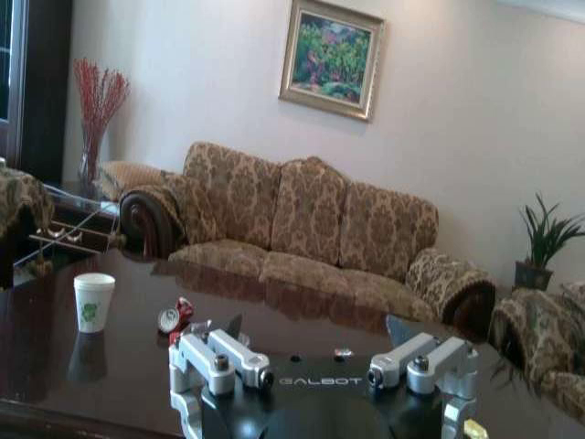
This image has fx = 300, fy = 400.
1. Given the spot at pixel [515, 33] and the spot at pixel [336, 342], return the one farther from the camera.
The spot at pixel [515, 33].
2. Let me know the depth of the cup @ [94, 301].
2.3 ft.
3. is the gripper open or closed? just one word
open
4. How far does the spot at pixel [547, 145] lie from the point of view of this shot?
8.5 ft.
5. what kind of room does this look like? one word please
lounge
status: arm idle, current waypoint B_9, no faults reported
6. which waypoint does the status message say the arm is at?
waypoint B_9
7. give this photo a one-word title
teatime
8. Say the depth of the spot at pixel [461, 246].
8.7 ft.
